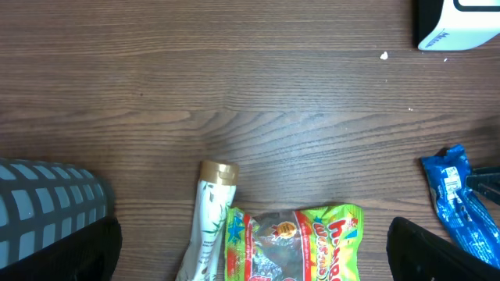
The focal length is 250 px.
[request] camera view, up or down, to get the fingers pointed at the packet seen at <292, 245>
[reply] Down
[request] Does the TCP fall short of the gold cap after 4 in along its heading?
[reply] Yep
[request] Left/right offset of the packet seen at <292, 245> with respect to the end effector? In inches, please. No need to be exact.
[reply] Right by 2 in
